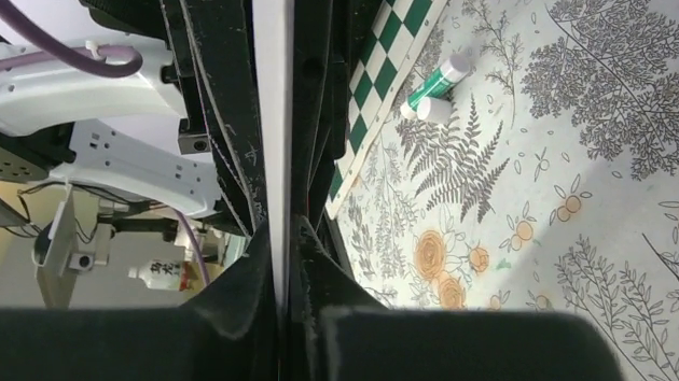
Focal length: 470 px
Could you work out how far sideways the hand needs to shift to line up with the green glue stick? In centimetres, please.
Maybe 12.6 centimetres right.

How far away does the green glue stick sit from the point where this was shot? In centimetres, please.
35.3 centimetres, roughly.

